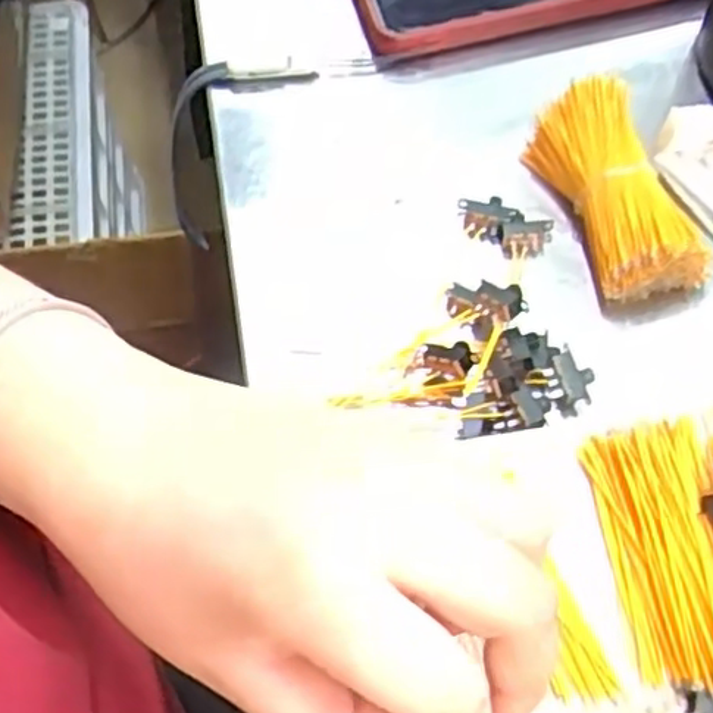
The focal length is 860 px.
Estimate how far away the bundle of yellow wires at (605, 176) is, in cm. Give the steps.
Edge pixels: (576, 80), (686, 292)
Actual span ~ 8.7 cm
Apparent span = sqrt((686 - 576)**2 + (292 - 80)**2) = 239 px
Depth = focal length * actual span / apparent span = 860 * 8.7 / 239 = 31.3 cm
